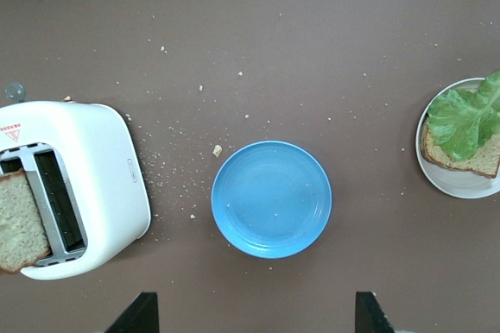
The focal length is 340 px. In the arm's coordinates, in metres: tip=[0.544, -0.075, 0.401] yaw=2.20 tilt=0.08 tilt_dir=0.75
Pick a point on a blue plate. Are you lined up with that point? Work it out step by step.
Blue plate: pixel (271, 194)
Spot straight below the gripper: (270, 170)
Offset right in the image ≈ 0.000 m
Offset up in the image ≈ -0.041 m
Image right, in the arm's axes = (cos(yaw), sin(yaw)) = (cos(2.20), sin(2.20)) = (-0.589, 0.808)
Image up, in the arm's axes = (-sin(yaw), cos(yaw)) = (-0.808, -0.589)
Move = offset right * image right + offset up * image up = 0.000 * (-0.589, 0.808) + (-0.041) * (-0.808, -0.589) = (0.033, 0.024) m
Target = tip + move = (0.544, -0.075) + (0.033, 0.024) = (0.577, -0.051) m
Distance to move = sqrt(0.033^2 + 0.024^2) = 0.041 m
Lined up (within 0.02 m)? 0.041 >= 0.02, so no
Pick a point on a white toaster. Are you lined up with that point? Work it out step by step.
White toaster: pixel (73, 149)
Spot straight below the gripper: (270, 170)
Offset right in the image ≈ -0.232 m
Offset up in the image ≈ 0.055 m
Image right, in the arm's axes = (cos(yaw), sin(yaw)) = (cos(2.20), sin(2.20)) = (-0.589, 0.808)
Image up, in the arm's axes = (-sin(yaw), cos(yaw)) = (-0.808, -0.589)
Move = offset right * image right + offset up * image up = -0.232 * (-0.589, 0.808) + 0.055 * (-0.808, -0.589) = (0.092, -0.220) m
Target = tip + move = (0.544, -0.075) + (0.092, -0.220) = (0.636, -0.295) m
Distance to move = sqrt(0.092^2 + (-0.220)^2) = 0.238 m
Lined up (within 0.02 m)? 0.238 >= 0.02, so no
